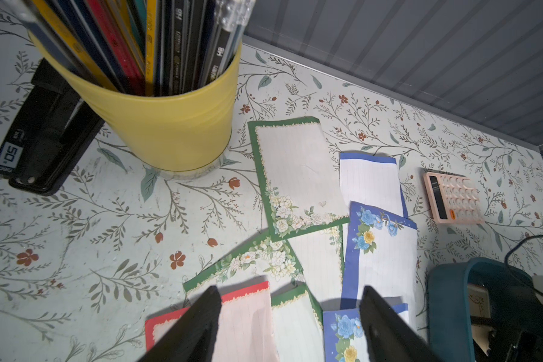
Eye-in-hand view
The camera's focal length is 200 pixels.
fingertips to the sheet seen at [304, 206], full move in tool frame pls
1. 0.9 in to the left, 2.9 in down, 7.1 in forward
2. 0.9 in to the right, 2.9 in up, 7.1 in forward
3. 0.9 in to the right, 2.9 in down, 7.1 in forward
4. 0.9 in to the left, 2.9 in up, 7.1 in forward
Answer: 3
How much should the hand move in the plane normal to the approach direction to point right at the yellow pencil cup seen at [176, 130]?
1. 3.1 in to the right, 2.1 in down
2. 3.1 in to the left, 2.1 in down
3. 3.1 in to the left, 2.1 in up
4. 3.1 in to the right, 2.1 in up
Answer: 3
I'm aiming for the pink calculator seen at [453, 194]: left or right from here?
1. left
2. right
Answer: 2
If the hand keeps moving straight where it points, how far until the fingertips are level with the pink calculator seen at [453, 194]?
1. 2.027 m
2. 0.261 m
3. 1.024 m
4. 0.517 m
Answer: 2
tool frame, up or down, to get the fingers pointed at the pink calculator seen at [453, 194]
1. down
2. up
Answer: 1
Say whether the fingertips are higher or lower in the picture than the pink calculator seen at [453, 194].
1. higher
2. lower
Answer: 2
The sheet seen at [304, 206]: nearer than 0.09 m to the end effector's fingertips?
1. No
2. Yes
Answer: 1
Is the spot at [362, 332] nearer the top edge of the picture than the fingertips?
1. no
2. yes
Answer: 1
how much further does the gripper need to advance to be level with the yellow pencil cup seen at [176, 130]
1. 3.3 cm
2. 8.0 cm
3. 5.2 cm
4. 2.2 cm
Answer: 2
